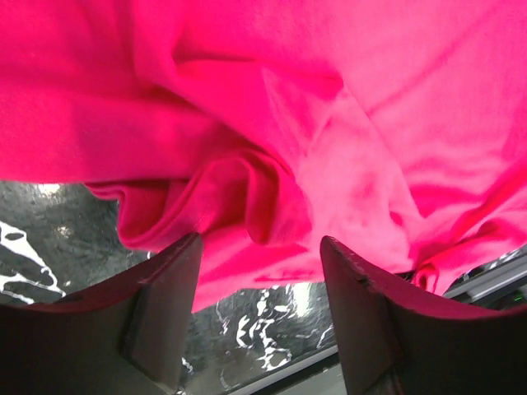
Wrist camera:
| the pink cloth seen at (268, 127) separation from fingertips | 5 cm |
